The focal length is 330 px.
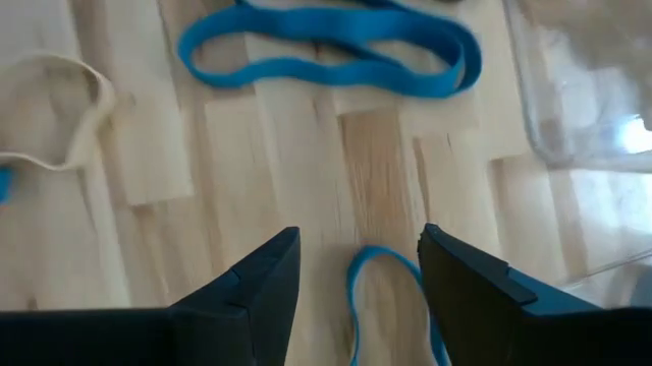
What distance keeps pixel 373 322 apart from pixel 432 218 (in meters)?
0.073

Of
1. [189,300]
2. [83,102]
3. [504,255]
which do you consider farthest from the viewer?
[504,255]

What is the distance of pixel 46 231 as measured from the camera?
0.172m

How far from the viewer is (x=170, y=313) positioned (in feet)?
0.115

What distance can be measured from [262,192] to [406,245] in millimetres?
92

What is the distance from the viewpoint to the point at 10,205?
0.556 ft

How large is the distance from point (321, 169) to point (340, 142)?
20mm

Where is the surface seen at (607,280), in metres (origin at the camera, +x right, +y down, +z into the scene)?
(0.186, 0.066, 0.221)

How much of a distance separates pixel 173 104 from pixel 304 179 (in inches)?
3.28

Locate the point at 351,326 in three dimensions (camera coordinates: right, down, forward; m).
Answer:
(0.012, 0.086, 0.196)

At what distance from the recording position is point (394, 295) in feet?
0.657

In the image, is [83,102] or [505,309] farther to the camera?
[83,102]

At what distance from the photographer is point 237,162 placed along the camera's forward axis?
0.187 m

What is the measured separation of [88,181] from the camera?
0.175 meters

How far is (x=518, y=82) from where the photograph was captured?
0.213m

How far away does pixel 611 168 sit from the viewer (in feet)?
0.733

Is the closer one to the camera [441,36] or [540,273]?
[441,36]
